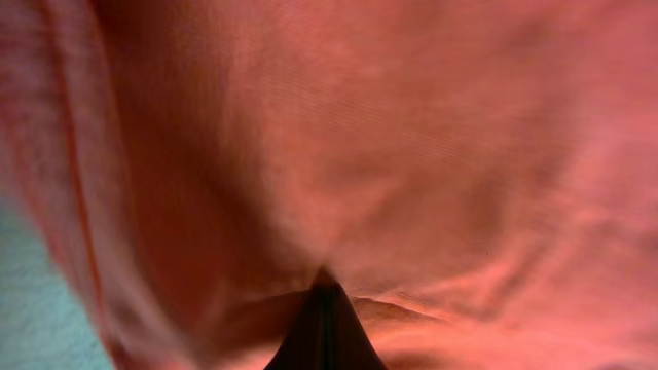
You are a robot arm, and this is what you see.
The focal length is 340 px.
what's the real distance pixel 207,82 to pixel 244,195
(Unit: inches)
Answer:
1.2 in
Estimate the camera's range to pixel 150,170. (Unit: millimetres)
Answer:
88 mm
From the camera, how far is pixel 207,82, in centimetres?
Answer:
7.9 cm
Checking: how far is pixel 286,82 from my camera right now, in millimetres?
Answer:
81 mm
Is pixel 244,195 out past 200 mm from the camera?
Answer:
No
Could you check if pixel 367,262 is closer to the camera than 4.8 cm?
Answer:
No
